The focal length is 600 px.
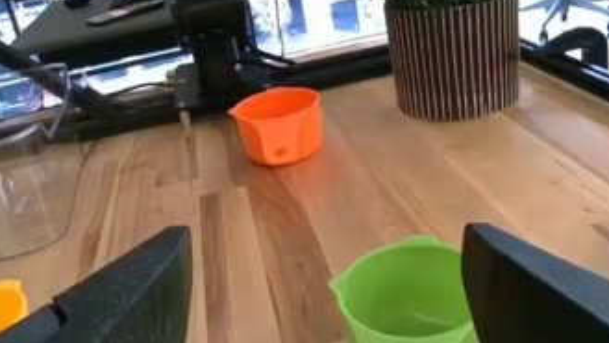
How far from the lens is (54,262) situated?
0.489m

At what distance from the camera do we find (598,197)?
17.71 inches

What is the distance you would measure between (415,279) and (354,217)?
0.427 ft

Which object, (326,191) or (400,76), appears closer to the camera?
(326,191)

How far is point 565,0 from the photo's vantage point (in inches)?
126.92

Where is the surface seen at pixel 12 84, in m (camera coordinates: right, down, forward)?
(-0.339, -0.101, 0.677)

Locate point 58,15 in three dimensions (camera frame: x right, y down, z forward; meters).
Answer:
(-0.561, -0.354, 1.328)

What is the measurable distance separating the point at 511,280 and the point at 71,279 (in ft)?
1.421

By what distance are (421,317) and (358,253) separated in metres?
0.085

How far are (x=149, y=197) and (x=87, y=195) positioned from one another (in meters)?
0.071

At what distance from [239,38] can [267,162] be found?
0.716ft

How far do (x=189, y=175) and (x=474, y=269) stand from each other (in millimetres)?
520

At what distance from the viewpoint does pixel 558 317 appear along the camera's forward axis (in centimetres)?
7.9

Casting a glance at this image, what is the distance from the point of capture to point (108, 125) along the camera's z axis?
747 mm

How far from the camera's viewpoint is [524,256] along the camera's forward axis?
0.092 m

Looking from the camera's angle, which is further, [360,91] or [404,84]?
[360,91]

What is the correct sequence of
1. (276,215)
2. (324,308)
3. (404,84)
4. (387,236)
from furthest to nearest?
(404,84), (276,215), (387,236), (324,308)

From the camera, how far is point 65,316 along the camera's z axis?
0.070 meters

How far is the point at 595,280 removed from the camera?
0.083 meters

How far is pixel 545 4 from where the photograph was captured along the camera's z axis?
3.261 meters

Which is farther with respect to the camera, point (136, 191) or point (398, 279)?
point (136, 191)

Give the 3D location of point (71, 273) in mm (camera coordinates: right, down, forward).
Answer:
(-185, 80, 470)

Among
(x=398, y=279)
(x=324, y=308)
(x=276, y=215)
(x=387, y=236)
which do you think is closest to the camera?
(x=398, y=279)
